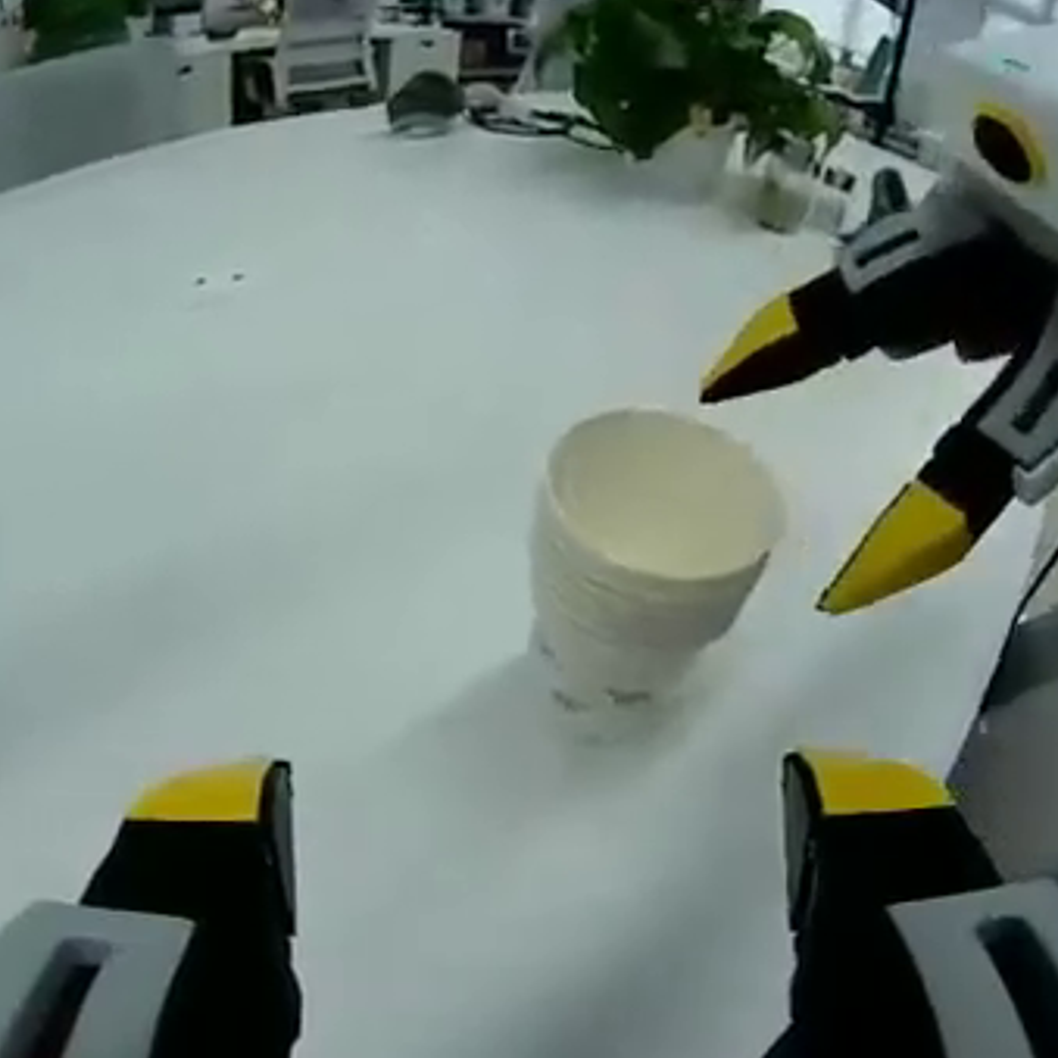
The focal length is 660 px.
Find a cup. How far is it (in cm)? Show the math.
Position in the image: (660, 522)
Edge pixels: (535, 515), (733, 614)
Span in the image = sqrt((733 - 535)**2 + (614 - 515)**2) = 221 px
Physical span ~ 7.1 cm
Depth = focal length * physical span / span in the image = 660 * 7.1 / 221 = 21.2 cm
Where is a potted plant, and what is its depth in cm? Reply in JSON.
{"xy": [675, 60], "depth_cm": 64.4}
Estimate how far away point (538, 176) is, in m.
0.805
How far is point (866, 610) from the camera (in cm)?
32.0
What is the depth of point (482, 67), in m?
4.435
